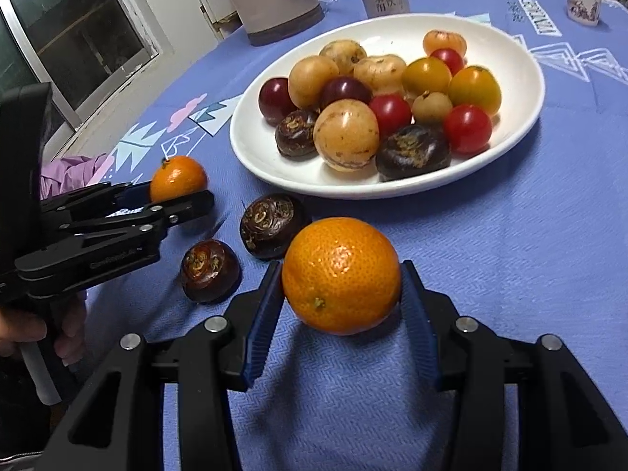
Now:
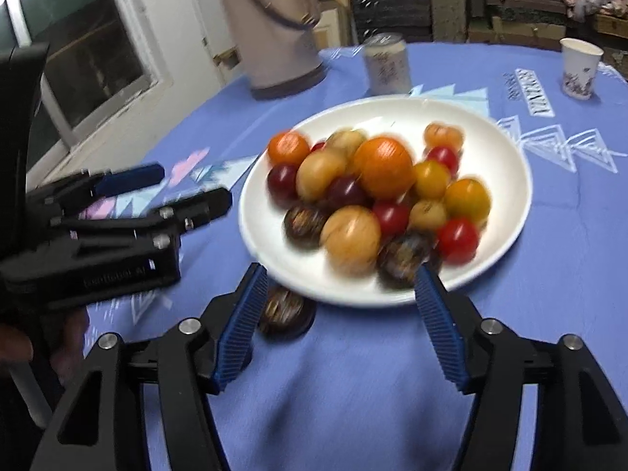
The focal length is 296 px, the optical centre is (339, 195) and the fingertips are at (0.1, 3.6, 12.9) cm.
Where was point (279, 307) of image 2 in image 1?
[268, 214]
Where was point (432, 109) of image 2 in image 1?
[431, 22]
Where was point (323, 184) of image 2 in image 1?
[316, 86]
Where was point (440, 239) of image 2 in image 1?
[446, 126]
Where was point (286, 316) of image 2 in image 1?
[276, 226]
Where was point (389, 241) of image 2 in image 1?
[389, 133]
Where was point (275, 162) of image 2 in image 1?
[267, 79]
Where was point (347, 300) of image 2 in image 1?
[344, 193]
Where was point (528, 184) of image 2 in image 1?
[540, 80]
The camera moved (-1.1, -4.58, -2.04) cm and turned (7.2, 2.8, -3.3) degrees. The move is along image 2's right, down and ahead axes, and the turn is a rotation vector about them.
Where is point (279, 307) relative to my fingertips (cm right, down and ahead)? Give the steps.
Same point in image 1: (268, 214)
Lens distortion: too large to triangulate
Estimated depth: about 18.5 cm
Right of the camera: about -4.0 cm
Down from the camera: about 7.5 cm
Offset = (right, down, depth) - fingertips = (-4.0, 7.5, 18.5) - (0.1, 3.6, 12.9) = (-4.1, 3.9, 5.6) cm
Would closing now pinch that exact spot? no
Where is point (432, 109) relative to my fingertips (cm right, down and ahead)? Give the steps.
Same point in image 1: (431, 22)
Lens distortion: too large to triangulate
Estimated depth: about 31.6 cm
Right of the camera: about 10.5 cm
Down from the camera: about -9.8 cm
Offset = (right, down, depth) - fingertips = (10.5, -9.8, 31.6) - (0.1, 3.6, 12.9) = (10.4, -13.4, 18.7) cm
Would closing now pinch that exact spot? no
